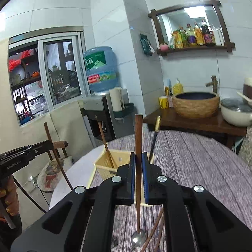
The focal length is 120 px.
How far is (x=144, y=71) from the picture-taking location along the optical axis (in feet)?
3.01

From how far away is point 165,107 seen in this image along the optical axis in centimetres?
108.2

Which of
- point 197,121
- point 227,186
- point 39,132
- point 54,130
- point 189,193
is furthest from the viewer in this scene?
point 54,130

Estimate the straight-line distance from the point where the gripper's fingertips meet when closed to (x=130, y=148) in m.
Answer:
0.46

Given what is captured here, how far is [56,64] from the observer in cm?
89.2

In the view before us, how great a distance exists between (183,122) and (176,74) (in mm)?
588

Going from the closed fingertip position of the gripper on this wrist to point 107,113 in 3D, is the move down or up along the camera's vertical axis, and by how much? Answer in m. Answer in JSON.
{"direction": "up", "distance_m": 0.133}

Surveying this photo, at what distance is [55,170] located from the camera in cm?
68.4

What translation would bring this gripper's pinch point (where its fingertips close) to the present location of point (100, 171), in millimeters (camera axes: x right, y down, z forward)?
(-80, 76, 153)

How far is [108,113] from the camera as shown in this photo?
0.91 meters

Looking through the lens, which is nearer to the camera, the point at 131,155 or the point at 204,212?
the point at 204,212

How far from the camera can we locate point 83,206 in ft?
0.19

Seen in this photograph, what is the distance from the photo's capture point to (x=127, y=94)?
1036 mm

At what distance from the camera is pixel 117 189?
0.07m

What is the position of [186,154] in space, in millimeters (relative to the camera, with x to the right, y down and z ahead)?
(251, 121, 444)

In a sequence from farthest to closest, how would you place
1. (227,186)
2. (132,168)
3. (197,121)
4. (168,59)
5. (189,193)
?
(168,59) > (197,121) > (227,186) > (132,168) > (189,193)

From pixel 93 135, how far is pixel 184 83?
1033 millimetres

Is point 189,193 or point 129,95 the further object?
point 129,95

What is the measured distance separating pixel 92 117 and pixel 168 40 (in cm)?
105.3

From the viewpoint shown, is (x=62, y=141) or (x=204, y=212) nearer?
(x=204, y=212)

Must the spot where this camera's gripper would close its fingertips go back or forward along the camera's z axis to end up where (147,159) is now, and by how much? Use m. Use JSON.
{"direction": "back", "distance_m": 0.025}

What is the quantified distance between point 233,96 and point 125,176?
1163mm

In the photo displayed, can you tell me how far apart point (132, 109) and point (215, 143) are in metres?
0.67

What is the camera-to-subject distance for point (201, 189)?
59 millimetres

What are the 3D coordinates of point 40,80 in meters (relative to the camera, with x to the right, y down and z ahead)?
(-0.823, -0.423, 0.856)

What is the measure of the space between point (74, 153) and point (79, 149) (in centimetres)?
6.0

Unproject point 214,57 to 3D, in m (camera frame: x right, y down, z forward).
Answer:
(0.744, -0.604, 0.688)
